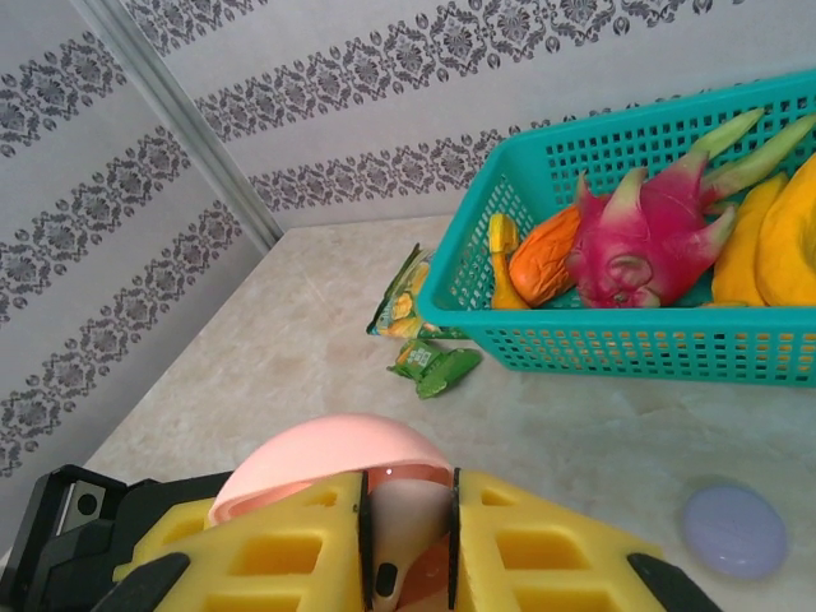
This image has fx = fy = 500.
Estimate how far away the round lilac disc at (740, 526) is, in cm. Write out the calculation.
Physical size ≈ 4.8 cm
Opposite edges: (705, 562), (766, 501)
Size in pixels = √((766 - 705)² + (562 - 501)²) = 86 px
Distance from the camera = focal length × physical size / size in pixels = 500 × 4.8 / 86 = 27.9 cm
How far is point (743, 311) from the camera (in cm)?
26.1
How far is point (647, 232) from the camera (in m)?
0.349
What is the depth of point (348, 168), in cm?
69.5
